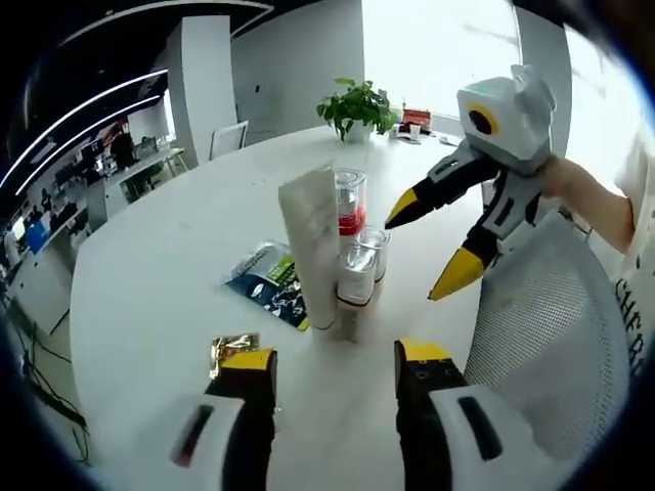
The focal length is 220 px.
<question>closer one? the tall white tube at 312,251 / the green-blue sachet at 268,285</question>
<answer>The tall white tube.</answer>
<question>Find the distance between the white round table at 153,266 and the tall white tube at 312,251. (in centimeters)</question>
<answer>40.4 cm.</answer>
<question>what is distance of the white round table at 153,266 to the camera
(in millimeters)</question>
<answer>330 mm.</answer>
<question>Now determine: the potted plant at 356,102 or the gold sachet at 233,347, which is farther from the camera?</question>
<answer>The potted plant.</answer>
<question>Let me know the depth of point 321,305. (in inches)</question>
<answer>7.3 in.</answer>
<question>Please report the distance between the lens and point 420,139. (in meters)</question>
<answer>1.135 m.</answer>
